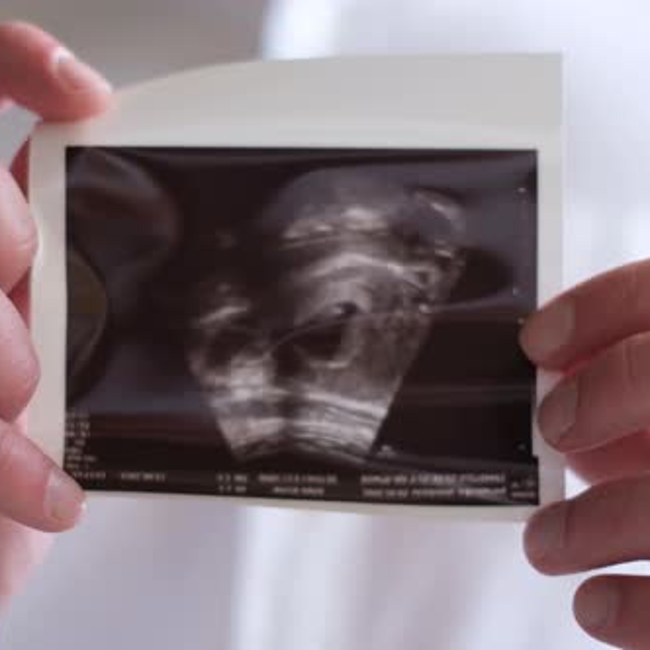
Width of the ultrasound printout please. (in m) 0.090
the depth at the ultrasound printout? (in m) 0.304
